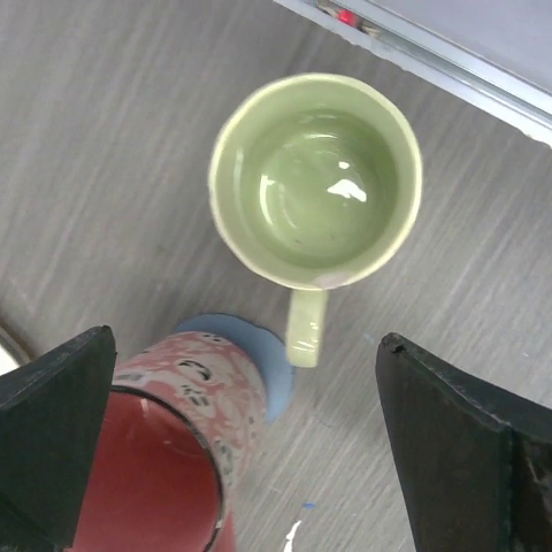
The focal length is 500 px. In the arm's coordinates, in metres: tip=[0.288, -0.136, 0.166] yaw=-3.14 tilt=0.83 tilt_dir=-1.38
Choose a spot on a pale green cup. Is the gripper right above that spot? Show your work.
Pale green cup: at (314, 177)
Going straight down, the gripper lands at: (298, 295)
Offset right in the picture ≈ 0.009 m
Offset up in the picture ≈ 0.069 m
Picture right, in the arm's axes = (cos(yaw), sin(yaw)) = (cos(-3.14), sin(-3.14)) = (-1.000, -0.002)
Picture up, in the arm's axes = (-sin(yaw), cos(yaw)) = (0.002, -1.000)
Move = offset right × picture right + offset up × picture up = 0.009 × (-1.000, -0.002) + 0.069 × (0.002, -1.000) = (-0.009, -0.069) m
New position = tip + move = (0.288, -0.136) + (-0.009, -0.069) = (0.279, -0.205) m
Distance to move = √((-0.009)² + (-0.069)²) = 0.070 m
Lined up (within 0.02 m)? 0.070 ≥ 0.02, so no
